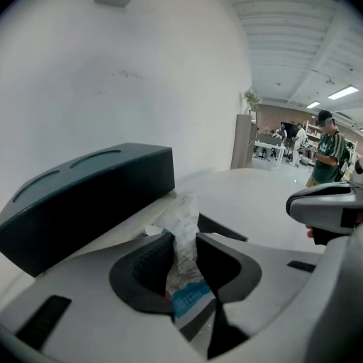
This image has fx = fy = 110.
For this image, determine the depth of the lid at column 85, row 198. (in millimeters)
82 millimeters
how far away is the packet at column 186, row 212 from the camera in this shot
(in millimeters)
112 millimeters
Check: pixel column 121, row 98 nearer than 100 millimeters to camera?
No
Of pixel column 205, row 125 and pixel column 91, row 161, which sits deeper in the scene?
Pixel column 205, row 125
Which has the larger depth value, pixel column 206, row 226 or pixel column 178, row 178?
Pixel column 178, row 178
